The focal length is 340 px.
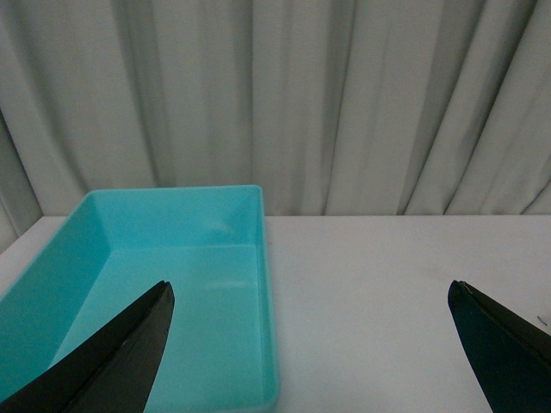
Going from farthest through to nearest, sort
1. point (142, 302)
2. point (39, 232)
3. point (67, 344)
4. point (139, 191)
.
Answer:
point (39, 232)
point (139, 191)
point (67, 344)
point (142, 302)

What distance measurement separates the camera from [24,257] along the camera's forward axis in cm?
50.3

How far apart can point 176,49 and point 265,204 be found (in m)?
0.250

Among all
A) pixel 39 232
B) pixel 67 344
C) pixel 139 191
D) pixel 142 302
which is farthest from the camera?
pixel 39 232

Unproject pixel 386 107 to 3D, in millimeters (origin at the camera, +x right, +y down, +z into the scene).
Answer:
(149, -139, 460)

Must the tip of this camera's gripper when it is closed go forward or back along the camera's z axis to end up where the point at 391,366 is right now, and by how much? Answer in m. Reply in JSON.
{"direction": "forward", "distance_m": 0.261}

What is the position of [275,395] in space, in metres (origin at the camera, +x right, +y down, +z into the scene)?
(0.000, 0.124, 0.230)

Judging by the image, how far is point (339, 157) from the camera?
19.91 inches

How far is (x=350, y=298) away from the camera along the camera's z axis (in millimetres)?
445

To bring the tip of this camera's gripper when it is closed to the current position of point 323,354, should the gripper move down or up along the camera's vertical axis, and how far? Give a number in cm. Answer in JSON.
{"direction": "down", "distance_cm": 13.5}

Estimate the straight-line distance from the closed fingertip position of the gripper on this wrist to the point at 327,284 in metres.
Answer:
0.378

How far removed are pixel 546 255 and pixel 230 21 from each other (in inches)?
22.54

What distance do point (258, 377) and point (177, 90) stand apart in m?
0.351

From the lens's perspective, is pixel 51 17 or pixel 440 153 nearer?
pixel 51 17

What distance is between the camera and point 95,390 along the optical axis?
64mm

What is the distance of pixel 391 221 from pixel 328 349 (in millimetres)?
303

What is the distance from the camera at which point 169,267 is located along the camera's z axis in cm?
48.5

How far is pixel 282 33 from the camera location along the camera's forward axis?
402 mm

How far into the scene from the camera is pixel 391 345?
385mm

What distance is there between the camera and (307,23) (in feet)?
1.305

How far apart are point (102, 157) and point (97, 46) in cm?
15.0

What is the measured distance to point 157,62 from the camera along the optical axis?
0.419 m

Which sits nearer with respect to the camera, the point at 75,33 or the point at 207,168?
the point at 75,33

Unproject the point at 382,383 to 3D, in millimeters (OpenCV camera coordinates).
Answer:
(109, 175, 347)

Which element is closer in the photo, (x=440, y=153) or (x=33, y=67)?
(x=33, y=67)

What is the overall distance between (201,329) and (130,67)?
334mm

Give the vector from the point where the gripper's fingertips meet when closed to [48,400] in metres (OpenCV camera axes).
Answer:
(-0.048, 0.011, -0.043)
